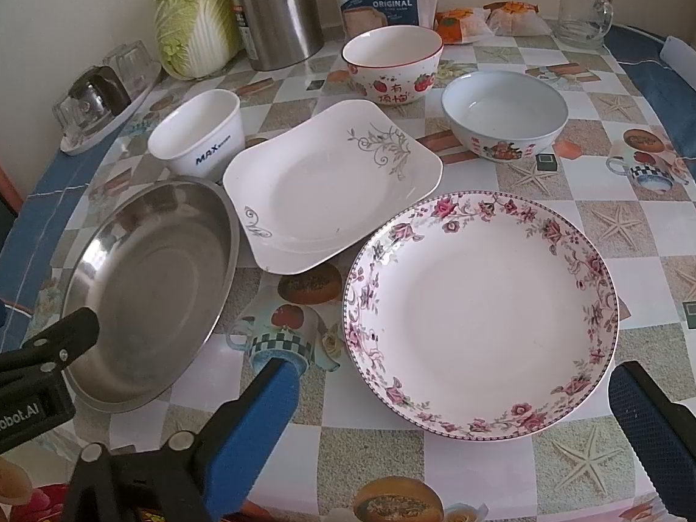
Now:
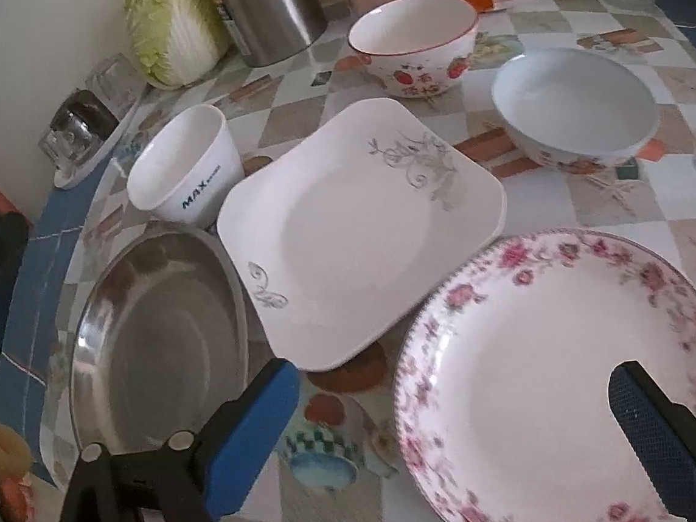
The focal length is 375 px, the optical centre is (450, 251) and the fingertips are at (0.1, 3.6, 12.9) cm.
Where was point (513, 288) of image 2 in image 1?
[443, 233]
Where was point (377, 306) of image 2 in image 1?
[338, 240]
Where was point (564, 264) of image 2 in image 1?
[483, 218]
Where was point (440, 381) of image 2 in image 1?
[380, 292]
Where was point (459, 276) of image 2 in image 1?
[401, 216]
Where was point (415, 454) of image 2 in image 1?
[354, 337]
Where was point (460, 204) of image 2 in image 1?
[411, 176]
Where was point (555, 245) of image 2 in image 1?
[476, 203]
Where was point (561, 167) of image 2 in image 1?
[487, 151]
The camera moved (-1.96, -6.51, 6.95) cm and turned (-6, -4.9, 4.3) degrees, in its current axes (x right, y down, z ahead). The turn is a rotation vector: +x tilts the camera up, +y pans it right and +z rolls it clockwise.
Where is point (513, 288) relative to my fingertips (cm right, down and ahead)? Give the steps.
Same point in image 1: (443, 233)
Lens distortion: small
Corrected for the turn = (443, 233) rotated by (6, 4.9, -4.3) degrees = (472, 193)
Parallax in y = 193 − 288 = -95 px
Pixels from centre = 193 − 251 = -58 px
Depth = (focal length × move down − pixels from centre × move ahead) / parallax = (375 × (-6.51) − (-58) × 6.95) / (-95) = (-2441.25 − (-403.1)) / (-95) = -2038.15 / (-95) = 21.5 cm
Right of the camera = (x − centre x) × depth / focal length = (513 − 450) × 21.5 / 375 = 3.6 cm
Down from the camera = (y − centre y) × depth / focal length = (288 − 251) × 21.5 / 375 = 2.1 cm
Offset = (right, down, depth) − fingertips = (3.6, 2.1, 21.5) − (0.1, 3.6, 12.9) = (3.5, -1.5, 8.6) cm
Would closing now pinch that exact spot? no
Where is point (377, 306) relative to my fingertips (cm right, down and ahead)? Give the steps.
Same point in image 1: (338, 240)
Lens distortion: small
Corrected for the turn = (338, 240) rotated by (6, 4.9, -4.3) degrees = (369, 208)
Parallax in y = 208 − 306 = -98 px
Pixels from centre = 208 − 251 = -43 px
Depth = (focal length × move down − pixels from centre × move ahead) / parallax = (375 × (-6.51) − (-43) × 6.95) / (-98) = (-2441.25 − (-298.85)) / (-98) = -2142.4 / (-98) = 21.9 cm
Right of the camera = (x − centre x) × depth / focal length = (377 − 450) × 21.9 / 375 = -4.3 cm
Down from the camera = (y − centre y) × depth / focal length = (306 − 251) × 21.9 / 375 = 3.2 cm
Offset = (right, down, depth) − fingertips = (-4.3, 3.2, 21.9) − (0.1, 3.6, 12.9) = (-4.4, -0.4, 9.0) cm
Would closing now pinch that exact spot? no
